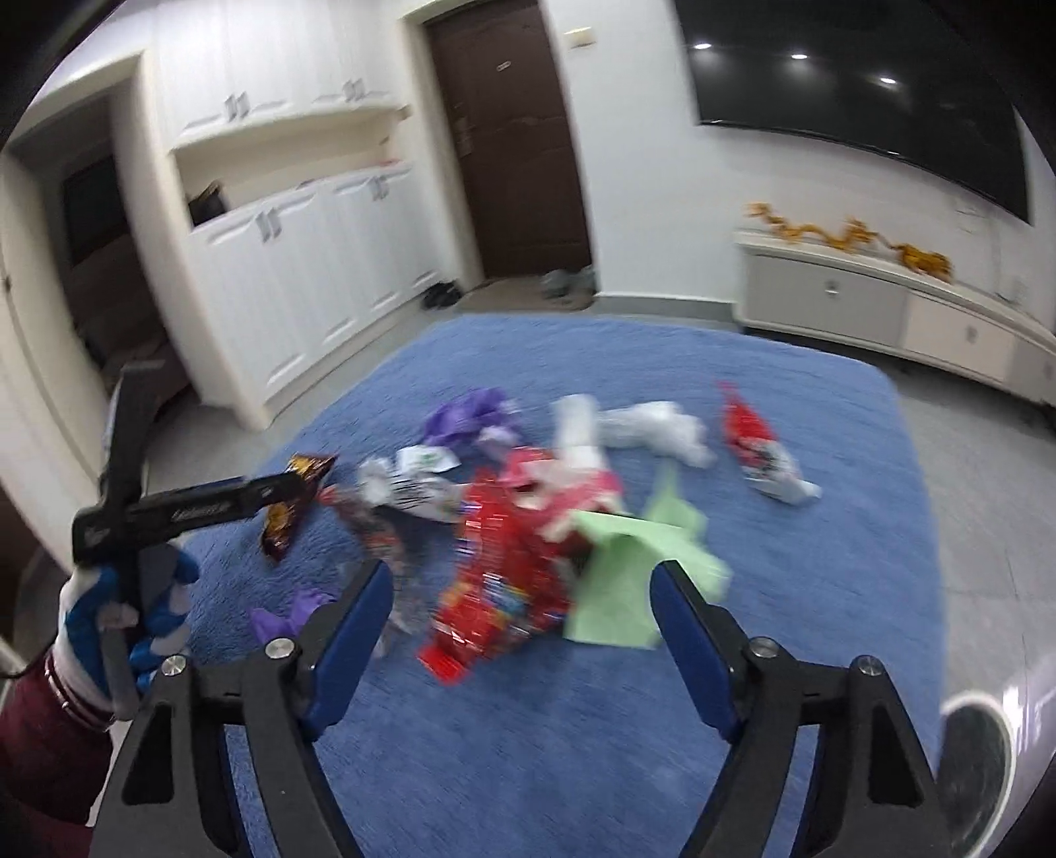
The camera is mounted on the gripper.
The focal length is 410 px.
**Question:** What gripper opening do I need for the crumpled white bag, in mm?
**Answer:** Looks like 35 mm.

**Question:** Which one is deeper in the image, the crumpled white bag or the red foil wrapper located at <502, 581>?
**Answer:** The crumpled white bag is more distant.

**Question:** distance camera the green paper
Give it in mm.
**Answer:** 177 mm, roughly.

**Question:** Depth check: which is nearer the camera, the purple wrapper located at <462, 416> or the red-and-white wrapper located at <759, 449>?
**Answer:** It looks like the red-and-white wrapper is nearer.

